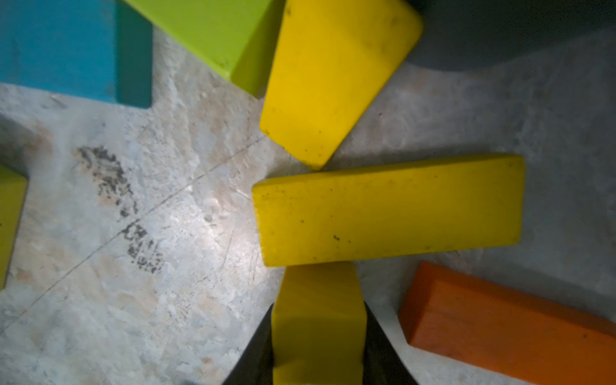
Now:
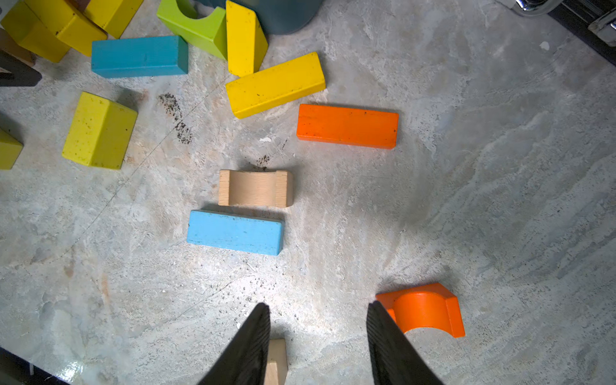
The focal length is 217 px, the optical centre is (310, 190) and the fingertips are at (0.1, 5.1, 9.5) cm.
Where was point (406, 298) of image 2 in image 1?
out of view
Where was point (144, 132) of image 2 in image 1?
[50, 227]
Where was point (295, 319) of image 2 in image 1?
out of view
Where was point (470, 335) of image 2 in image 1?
out of view
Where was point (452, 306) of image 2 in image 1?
out of view
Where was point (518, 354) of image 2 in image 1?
out of view
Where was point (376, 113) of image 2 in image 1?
[608, 340]
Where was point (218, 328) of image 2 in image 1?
out of view
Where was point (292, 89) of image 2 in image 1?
[429, 245]
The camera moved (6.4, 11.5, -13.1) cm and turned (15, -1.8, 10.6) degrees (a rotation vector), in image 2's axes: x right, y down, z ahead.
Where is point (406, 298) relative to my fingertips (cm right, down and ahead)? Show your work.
In image 1: out of view, so can't triangulate
Depth by eye ~ 18.9 cm
Right of the camera ~ 8.4 cm
Down from the camera ~ 8.8 cm
Offset = (right, down, depth) - fingertips = (8.4, 8.8, 18.9) - (0.1, 5.1, 9.5) = (8.3, 3.7, 9.4) cm
Would closing now pinch that exact spot? no
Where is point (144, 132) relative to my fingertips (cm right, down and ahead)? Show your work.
In image 1: (50, 227)
Lens distortion: small
Without the rotation = (50, 227) rotated by (-15, 1.8, -10.6) degrees = (55, 339)
Parallax in y = 339 - 132 = 207 px
Pixels from centre = 339 - 190 = 149 px
Depth = (focal length * move down - pixels from centre * move ahead) / parallax = (217 * 11.5 - 149 * (-13.1)) / 207 = (2495.5 - (-1951.9)) / 207 = 4447.4 / 207 = 21.5 cm
Right of the camera ~ -16.6 cm
Down from the camera ~ -5.4 cm
Offset = (right, down, depth) - fingertips = (-16.6, -5.4, 21.5) - (0.1, 5.1, 9.5) = (-16.7, -10.5, 12.0) cm
Would closing now pinch that exact spot? no
